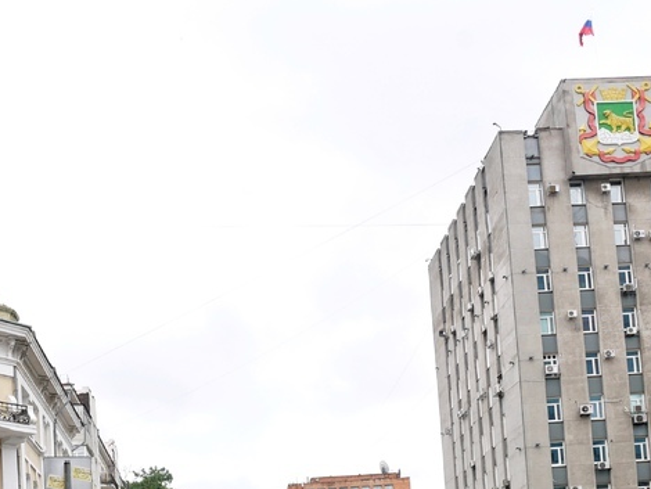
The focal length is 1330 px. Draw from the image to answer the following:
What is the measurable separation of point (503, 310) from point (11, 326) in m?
39.8

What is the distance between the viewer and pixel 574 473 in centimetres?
7488

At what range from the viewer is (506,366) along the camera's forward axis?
3113 inches

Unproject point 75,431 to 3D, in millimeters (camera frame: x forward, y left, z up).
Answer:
(73987, 14082, -10538)

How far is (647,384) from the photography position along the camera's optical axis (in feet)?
252

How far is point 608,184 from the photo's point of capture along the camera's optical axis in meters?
78.8

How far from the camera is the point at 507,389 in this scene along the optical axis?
3105 inches

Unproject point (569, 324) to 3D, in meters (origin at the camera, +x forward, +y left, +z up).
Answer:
(76.89, -13.89, -4.59)

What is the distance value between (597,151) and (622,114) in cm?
283

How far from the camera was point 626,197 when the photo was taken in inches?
3103

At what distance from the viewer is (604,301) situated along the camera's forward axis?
7768cm

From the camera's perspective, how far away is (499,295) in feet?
263

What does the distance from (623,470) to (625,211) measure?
14944 mm

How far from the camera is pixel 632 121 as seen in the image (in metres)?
78.8

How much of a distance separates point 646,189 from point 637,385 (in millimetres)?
11456

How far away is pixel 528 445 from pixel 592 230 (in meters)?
13.1

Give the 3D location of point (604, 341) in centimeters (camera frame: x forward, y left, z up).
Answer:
(7701, -1586, -554)

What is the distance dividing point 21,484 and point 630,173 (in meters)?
43.9
